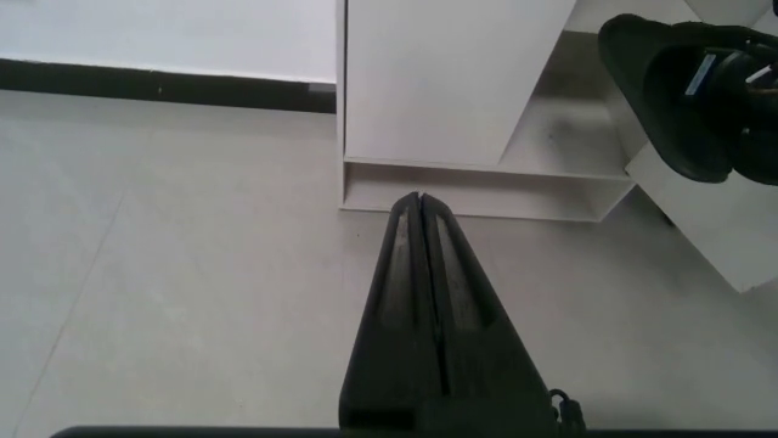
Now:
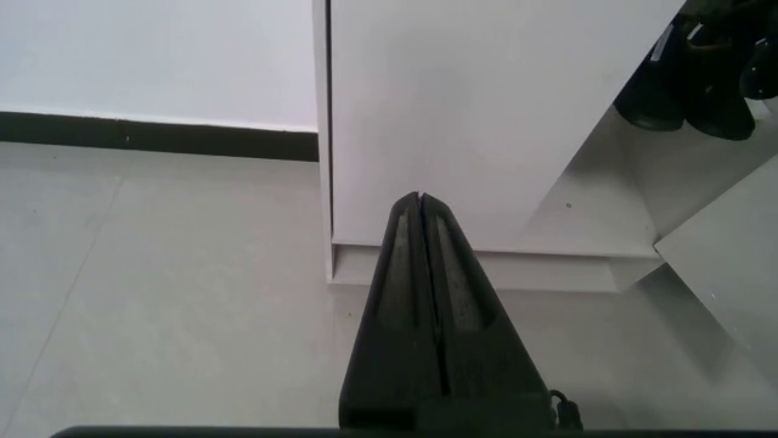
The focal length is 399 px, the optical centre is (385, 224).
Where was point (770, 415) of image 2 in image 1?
[727, 319]
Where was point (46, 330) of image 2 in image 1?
[98, 243]
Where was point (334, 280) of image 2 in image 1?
[346, 205]
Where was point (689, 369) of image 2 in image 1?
[659, 283]
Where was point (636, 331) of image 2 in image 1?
[613, 252]
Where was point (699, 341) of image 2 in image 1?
[669, 261]
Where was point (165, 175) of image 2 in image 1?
[193, 122]
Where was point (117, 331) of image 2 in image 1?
[158, 245]
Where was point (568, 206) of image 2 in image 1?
[549, 136]
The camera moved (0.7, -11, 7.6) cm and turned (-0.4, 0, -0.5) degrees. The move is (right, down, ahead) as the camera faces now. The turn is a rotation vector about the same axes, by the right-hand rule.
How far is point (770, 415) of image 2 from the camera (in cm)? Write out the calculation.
Same point in image 1: (727, 319)
Lens distortion: small
Corrected for the turn = (727, 319) rotated by (0.4, 0, 0.5) degrees = (726, 319)
Shift in y = 319 - 415 = -96 px
Pixels from centre = 319 - 224 = 95 px
Depth = (focal length * move down - pixels from centre * move ahead) / shift = (399 * (-11) - 95 * 7.6) / (-96) = (-4389 - 722) / (-96) = -5111 / (-96) = 53.2 cm
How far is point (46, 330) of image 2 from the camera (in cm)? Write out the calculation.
Same point in image 1: (98, 243)
Lens distortion: small
Corrected for the turn = (98, 243) rotated by (0.4, 0, 0.5) degrees = (98, 238)
Shift in y = 238 - 330 = -92 px
Pixels from centre = 238 - 224 = 14 px
Depth = (focal length * move down - pixels from centre * move ahead) / shift = (399 * (-11) - 14 * 7.6) / (-92) = (-4389 - 106.4) / (-92) = -4495.4 / (-92) = 48.9 cm
